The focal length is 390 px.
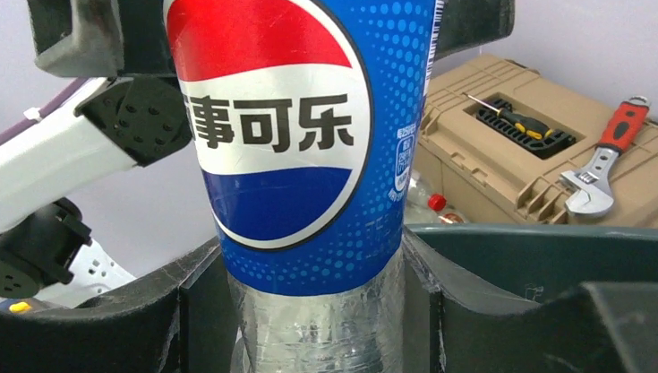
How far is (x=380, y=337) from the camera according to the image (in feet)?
0.359

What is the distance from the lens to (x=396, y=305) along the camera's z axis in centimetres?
11.2

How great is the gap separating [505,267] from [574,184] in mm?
208

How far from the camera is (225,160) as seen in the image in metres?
0.081

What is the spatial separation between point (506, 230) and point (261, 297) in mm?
259

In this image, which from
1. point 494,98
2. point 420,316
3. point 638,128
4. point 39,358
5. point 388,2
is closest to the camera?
point 39,358

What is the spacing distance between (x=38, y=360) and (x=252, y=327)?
0.063 m

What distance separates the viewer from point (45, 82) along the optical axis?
1.926 feet

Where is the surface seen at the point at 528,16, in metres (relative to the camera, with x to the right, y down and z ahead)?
(0.367, -0.311, 0.698)

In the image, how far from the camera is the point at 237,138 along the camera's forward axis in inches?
3.05

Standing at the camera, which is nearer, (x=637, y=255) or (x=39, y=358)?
(x=39, y=358)

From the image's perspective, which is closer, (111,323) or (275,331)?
(111,323)

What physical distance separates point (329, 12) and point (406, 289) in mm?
74

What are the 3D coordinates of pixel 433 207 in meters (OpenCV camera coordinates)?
(0.201, 0.040, 0.742)

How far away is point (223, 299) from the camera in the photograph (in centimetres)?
11.2

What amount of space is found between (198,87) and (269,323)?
6.2 cm

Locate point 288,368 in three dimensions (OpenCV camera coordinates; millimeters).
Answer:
(-11, 50, 106)

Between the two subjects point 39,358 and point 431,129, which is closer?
point 39,358

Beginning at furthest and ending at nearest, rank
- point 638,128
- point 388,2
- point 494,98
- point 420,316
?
point 494,98, point 638,128, point 420,316, point 388,2

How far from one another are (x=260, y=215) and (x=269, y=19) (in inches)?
1.59

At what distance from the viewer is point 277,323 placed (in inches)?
3.99

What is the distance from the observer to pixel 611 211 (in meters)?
0.439

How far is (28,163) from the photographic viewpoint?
0.290 metres
